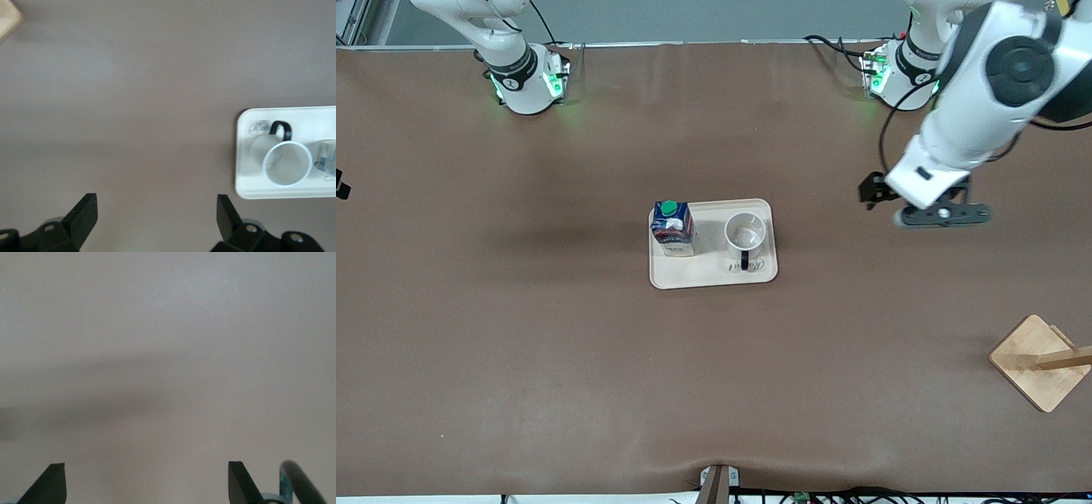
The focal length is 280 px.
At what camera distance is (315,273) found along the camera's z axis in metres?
0.555

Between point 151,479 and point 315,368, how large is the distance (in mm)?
447

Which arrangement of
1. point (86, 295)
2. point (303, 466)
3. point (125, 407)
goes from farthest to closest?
point (303, 466) → point (125, 407) → point (86, 295)

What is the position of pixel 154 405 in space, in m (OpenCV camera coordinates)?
(-0.030, 0.061, 0.613)

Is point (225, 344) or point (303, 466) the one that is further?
point (303, 466)

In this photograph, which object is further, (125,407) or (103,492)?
(103,492)

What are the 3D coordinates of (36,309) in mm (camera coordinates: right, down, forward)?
(-272, -141, 561)

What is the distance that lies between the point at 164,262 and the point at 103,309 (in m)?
0.158

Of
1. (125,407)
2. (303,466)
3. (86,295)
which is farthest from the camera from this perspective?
(303,466)

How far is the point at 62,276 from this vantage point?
0.547 metres

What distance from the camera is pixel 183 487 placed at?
66.0 centimetres

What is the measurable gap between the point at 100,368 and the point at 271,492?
49.3cm

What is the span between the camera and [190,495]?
665mm

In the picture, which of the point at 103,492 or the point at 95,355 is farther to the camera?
the point at 103,492

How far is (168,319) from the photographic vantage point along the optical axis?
0.571m

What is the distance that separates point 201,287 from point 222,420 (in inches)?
11.47

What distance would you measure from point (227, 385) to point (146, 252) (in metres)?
0.326

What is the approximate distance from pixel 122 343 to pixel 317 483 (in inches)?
22.16

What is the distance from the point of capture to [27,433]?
2.042 feet

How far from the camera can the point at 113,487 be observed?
0.657 meters

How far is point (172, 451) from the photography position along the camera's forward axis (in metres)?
0.638

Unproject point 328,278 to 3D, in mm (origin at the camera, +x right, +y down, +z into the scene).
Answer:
(330, -204, 557)

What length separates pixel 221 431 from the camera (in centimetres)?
62.9
